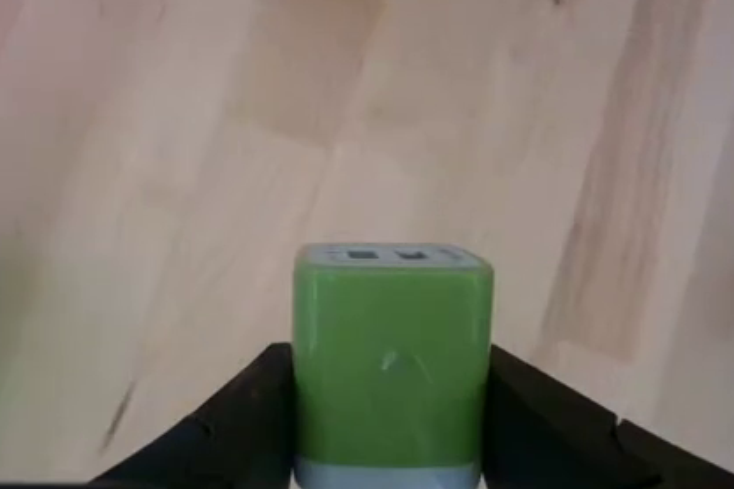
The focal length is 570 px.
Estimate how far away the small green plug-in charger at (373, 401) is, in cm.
8.9
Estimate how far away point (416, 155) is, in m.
0.221
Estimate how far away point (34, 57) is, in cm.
22.8
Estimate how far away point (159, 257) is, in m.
0.218
